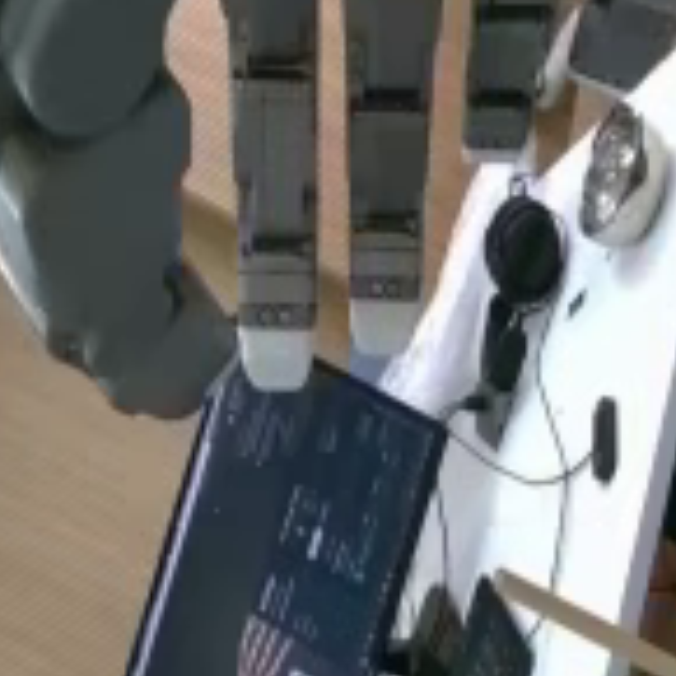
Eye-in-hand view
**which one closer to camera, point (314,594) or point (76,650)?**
point (314,594)

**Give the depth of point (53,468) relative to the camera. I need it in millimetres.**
2482 millimeters

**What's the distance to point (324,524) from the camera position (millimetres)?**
879 millimeters

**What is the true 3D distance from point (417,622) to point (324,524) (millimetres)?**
202 millimeters

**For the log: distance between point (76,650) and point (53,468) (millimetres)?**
519 millimeters

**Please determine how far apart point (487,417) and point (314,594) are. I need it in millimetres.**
316 millimeters

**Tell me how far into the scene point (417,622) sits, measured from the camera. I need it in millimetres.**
956 millimeters

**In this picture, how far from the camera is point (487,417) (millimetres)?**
954 millimeters

